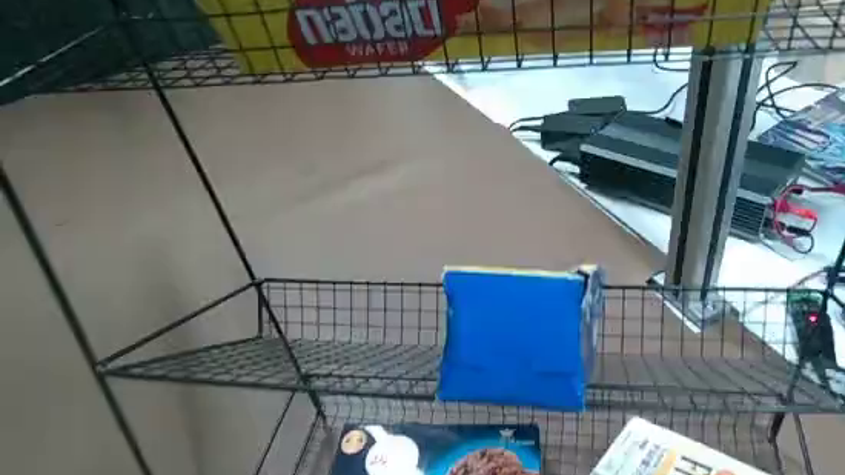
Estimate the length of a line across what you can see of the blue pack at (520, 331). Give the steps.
True span ≈ 5.2 cm
Edge pixels: (517, 404), (523, 271)
Span in pixels = √((523 - 517)² + (404 - 271)²) = 133 px
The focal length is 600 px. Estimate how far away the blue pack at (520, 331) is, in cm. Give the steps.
Distance = focal length · true span / span in pixels = 600 · 5.2 / 133 = 23.5 cm
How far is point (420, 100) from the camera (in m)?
1.021
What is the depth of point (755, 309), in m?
0.602
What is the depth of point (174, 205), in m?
0.858
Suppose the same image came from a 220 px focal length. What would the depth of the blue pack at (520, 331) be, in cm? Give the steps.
Distance = focal length · true span / span in pixels = 220 · 5.2 / 133 = 8.6 cm
